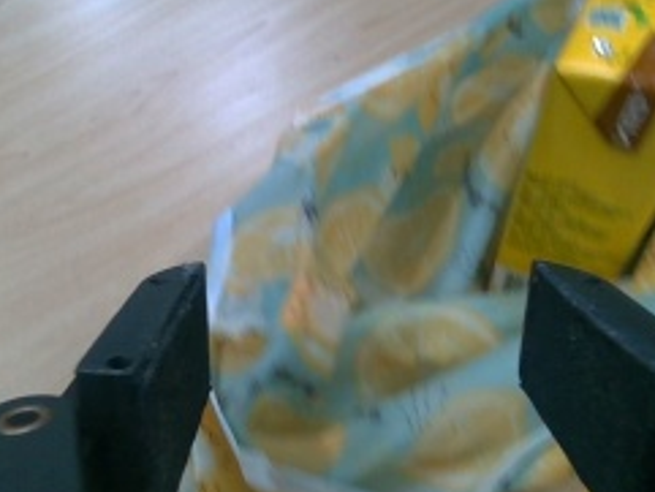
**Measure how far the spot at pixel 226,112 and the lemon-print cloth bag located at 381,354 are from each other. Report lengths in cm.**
Close to 19.4 centimetres.

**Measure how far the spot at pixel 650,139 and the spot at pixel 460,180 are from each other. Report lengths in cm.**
Close to 6.5 centimetres.

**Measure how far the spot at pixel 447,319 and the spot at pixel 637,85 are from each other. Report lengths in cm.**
Close to 8.1 centimetres.

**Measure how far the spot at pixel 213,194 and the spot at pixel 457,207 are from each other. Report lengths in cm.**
Close to 12.4 centimetres.

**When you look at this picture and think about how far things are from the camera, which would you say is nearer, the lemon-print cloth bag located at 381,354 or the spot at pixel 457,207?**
The lemon-print cloth bag located at 381,354, it seems.

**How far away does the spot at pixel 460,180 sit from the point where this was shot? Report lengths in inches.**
About 8.4 inches.

